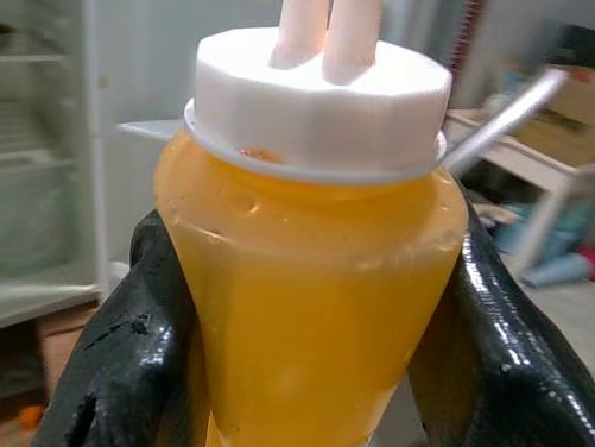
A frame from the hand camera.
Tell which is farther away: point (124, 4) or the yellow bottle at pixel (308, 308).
point (124, 4)
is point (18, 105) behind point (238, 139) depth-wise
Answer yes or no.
yes
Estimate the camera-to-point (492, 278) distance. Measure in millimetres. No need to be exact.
66 millimeters
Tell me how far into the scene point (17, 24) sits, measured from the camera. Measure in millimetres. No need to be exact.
849 millimeters
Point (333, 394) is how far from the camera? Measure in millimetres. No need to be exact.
72 millimeters
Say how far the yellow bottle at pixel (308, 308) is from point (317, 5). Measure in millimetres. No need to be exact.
39 millimeters
